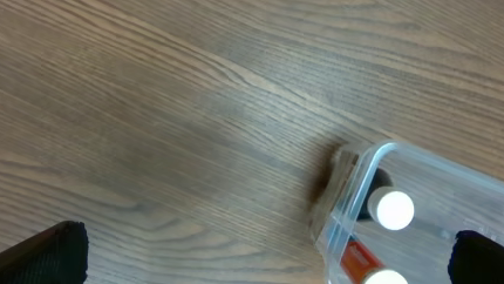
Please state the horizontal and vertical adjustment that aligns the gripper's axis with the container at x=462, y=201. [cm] right: 21.6 cm, then down: 20.4 cm
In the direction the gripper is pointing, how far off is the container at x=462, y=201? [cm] 26.2 cm
